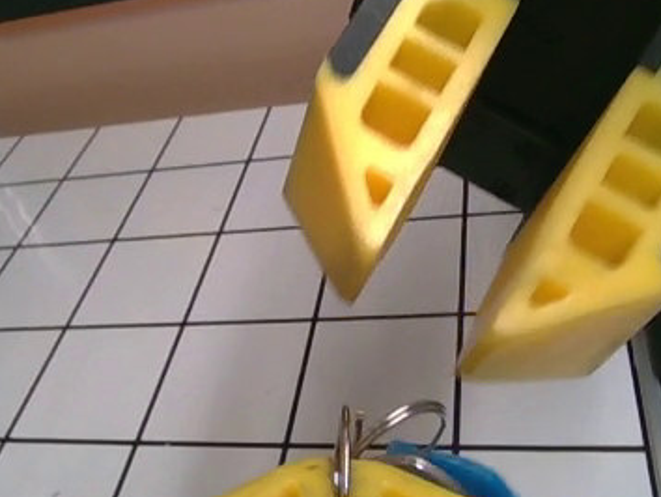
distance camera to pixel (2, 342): 56.8 cm
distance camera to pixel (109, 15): 78.4 cm
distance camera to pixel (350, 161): 12.4 cm
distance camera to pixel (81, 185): 71.7 cm
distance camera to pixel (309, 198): 13.5 cm
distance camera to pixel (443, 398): 44.0 cm
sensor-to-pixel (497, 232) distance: 53.3 cm
